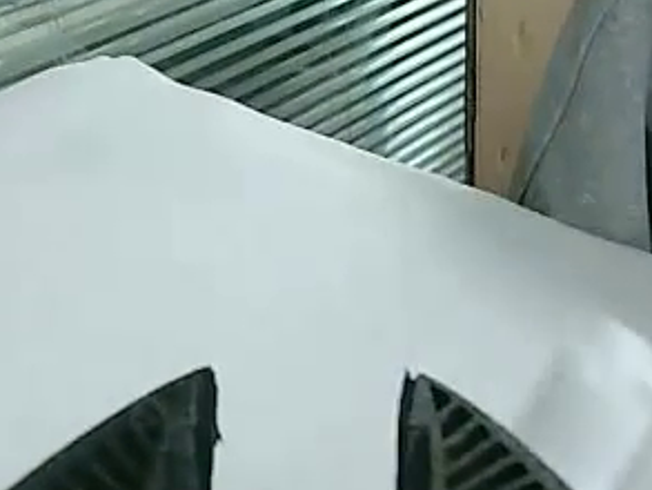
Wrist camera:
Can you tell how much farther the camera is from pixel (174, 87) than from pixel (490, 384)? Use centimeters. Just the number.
30.5
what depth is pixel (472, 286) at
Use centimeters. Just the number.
52.9
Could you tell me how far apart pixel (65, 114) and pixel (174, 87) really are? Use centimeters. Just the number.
8.5
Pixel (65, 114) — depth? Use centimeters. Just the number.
73.9
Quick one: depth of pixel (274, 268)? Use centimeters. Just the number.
55.4
